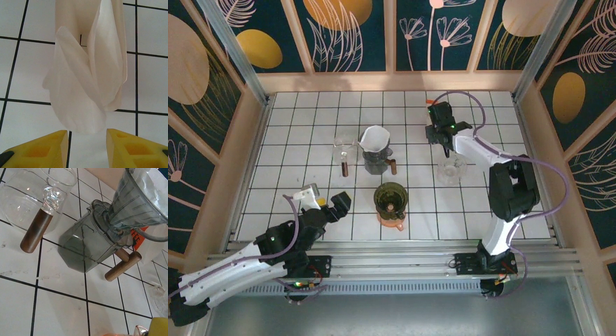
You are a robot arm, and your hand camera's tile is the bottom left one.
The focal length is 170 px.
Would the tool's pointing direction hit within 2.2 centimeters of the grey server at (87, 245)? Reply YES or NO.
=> NO
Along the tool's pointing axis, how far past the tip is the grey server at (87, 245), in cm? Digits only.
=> 19
